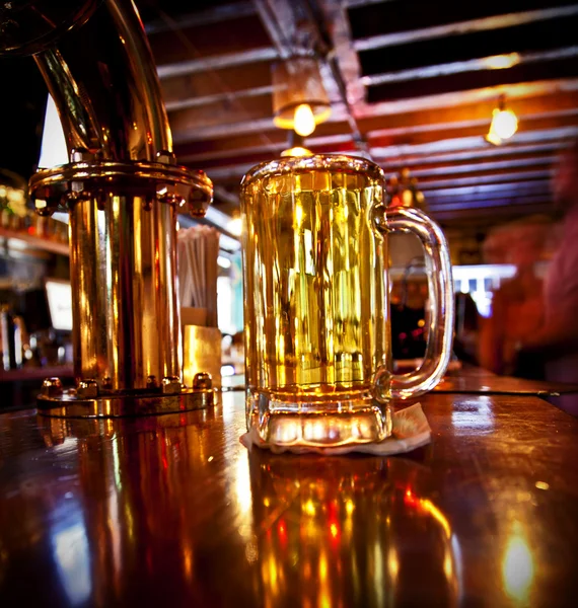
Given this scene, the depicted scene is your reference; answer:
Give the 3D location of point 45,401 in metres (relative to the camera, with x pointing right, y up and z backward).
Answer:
(-0.33, -0.13, -0.75)

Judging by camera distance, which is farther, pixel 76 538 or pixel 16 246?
pixel 16 246

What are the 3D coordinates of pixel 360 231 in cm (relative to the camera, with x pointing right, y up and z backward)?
(7, 7, -53)

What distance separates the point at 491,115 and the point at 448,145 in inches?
30.2

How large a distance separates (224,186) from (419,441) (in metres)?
6.56

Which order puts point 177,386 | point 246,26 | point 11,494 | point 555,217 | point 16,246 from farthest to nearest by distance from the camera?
1. point 555,217
2. point 16,246
3. point 246,26
4. point 177,386
5. point 11,494

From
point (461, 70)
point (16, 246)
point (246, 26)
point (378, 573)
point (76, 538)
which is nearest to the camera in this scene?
point (378, 573)

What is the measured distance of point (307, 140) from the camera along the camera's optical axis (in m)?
5.26

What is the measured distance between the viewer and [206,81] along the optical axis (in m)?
4.15

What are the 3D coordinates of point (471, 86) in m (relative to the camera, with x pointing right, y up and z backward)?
(1.38, 1.65, -4.23)

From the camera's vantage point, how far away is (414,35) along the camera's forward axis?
3.46m

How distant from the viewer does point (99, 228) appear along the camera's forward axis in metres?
0.78

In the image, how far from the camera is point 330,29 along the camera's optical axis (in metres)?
3.42

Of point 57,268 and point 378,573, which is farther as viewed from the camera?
point 57,268

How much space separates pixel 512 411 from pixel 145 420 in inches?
17.2

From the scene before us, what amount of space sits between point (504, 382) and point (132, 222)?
826 millimetres

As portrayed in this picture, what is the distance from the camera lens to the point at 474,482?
35 cm

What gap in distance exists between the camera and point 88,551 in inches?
9.6

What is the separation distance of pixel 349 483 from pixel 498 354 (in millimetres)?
2918

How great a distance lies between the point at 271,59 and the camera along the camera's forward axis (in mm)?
3928

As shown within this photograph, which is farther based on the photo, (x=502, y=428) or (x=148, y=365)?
(x=148, y=365)

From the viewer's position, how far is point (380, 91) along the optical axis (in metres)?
4.43

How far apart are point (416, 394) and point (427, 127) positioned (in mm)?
5040
